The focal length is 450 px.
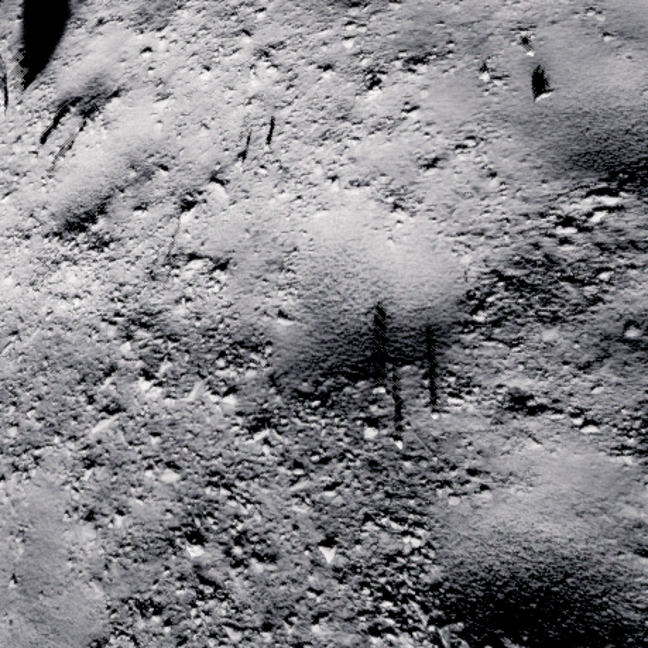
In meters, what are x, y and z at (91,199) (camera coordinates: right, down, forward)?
(-1.66, -0.89, 2.99)

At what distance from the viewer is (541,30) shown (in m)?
2.45

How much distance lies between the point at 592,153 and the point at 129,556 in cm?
287

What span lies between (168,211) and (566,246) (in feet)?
7.22

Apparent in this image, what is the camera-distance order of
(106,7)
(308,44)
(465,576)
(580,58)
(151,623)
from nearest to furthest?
(465,576), (151,623), (580,58), (308,44), (106,7)

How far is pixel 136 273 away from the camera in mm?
2739

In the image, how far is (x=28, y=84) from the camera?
3.51 metres

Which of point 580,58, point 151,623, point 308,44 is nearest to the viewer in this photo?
point 151,623

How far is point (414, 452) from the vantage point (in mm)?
1997

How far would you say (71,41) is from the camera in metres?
3.46

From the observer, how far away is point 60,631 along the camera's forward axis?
2.10 m

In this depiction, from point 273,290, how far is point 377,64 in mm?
1448

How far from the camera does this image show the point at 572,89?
2295 millimetres

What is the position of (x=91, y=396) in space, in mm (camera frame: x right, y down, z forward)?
(-1372, 416, 2557)

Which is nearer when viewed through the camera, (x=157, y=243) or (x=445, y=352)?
(x=445, y=352)

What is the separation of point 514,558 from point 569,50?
7.90ft

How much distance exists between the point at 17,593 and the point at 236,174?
2.53 metres

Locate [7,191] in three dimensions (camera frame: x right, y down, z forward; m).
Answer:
(-2.52, -1.06, 3.28)

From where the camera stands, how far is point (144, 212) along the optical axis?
282cm

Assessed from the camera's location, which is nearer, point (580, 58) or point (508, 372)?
point (508, 372)

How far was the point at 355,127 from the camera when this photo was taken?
8.23 feet

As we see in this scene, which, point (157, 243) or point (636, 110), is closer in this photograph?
point (636, 110)

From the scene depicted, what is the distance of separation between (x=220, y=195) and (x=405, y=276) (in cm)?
124
